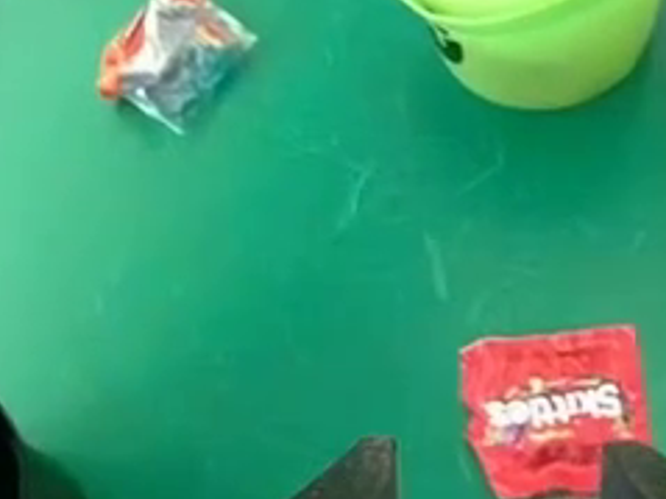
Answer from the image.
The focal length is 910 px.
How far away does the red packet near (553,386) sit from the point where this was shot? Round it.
~39 centimeters.
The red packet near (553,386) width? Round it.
~8 centimeters.
